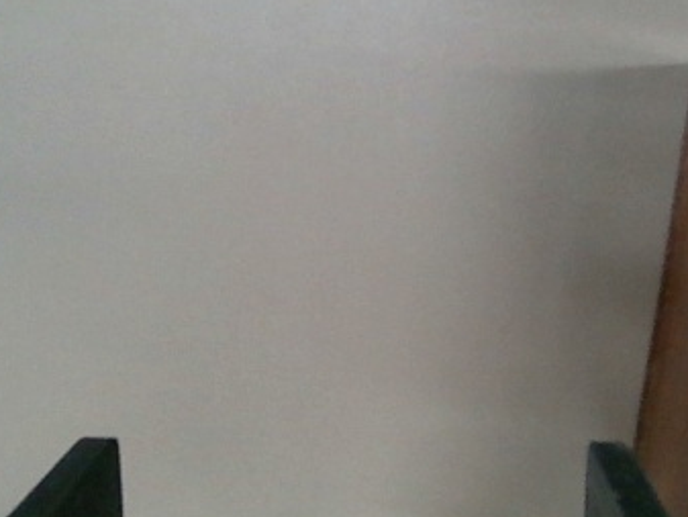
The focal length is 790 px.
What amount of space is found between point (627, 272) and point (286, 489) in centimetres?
35.5

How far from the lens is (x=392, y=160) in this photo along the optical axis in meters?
0.630

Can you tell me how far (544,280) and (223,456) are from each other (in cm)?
33.0

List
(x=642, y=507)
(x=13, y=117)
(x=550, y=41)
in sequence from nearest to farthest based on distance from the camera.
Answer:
(x=642, y=507), (x=550, y=41), (x=13, y=117)

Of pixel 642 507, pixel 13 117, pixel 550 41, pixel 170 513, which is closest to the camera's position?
pixel 642 507

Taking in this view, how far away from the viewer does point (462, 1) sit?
1.918ft

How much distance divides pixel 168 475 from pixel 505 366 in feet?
1.081

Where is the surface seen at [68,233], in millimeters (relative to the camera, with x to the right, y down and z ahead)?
(-243, -23, 721)

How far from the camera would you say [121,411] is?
0.753 m

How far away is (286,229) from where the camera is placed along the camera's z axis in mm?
668

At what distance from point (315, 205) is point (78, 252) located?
0.738 feet

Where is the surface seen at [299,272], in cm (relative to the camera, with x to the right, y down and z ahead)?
(-3.7, 1.1, 67.5)

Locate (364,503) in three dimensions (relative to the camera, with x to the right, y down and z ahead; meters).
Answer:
(0.019, 0.213, 0.715)

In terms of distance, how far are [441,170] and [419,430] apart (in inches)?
8.78

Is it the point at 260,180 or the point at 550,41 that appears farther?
the point at 260,180

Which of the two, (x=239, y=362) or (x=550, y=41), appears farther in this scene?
(x=239, y=362)

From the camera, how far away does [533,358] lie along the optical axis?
642 millimetres

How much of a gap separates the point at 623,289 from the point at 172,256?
37.8 centimetres

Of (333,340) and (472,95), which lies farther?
(333,340)

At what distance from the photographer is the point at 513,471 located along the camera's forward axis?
0.671 metres

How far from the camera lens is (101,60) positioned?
0.671 metres

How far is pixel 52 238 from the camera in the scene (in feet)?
2.382

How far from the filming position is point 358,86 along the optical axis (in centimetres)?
62.2
